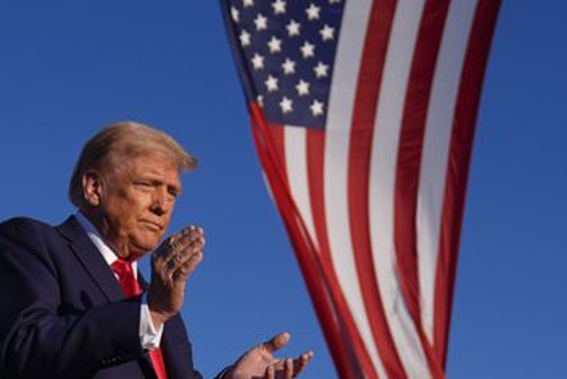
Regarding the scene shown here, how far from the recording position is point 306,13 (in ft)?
60.2

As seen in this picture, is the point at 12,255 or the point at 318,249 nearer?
the point at 12,255

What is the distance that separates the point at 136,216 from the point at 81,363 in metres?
0.53

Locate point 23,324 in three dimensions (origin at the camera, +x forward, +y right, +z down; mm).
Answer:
(3082, -562, 293)

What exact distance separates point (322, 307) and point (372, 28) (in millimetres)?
3676

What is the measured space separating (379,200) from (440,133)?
1.17 metres

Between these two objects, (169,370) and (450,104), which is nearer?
(169,370)

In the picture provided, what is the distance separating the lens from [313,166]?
1777 cm

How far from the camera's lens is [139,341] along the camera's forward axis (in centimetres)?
303

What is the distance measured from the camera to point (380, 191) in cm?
1774

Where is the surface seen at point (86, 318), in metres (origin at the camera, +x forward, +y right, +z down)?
(3.03, -0.42, 0.27)

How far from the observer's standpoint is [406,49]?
1802cm

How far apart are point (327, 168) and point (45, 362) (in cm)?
1482

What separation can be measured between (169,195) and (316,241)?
44.7 feet

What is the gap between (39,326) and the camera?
121 inches

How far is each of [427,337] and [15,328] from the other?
1421cm

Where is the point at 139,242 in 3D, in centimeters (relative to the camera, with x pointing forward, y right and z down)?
(346, -35, 13)

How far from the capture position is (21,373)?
10.0 feet

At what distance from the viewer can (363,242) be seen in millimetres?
17278

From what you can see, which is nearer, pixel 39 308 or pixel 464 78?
pixel 39 308

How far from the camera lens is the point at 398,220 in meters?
17.6
